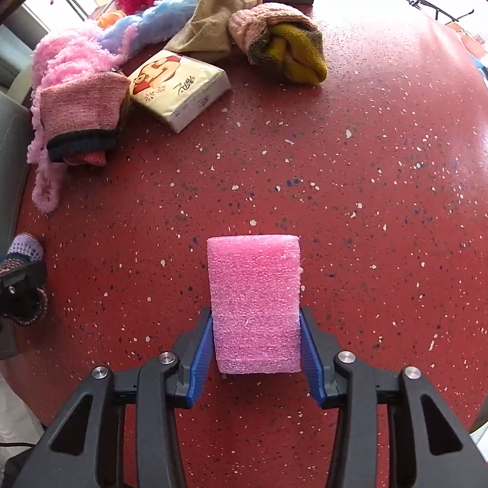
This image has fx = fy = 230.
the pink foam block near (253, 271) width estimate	0.040 meters
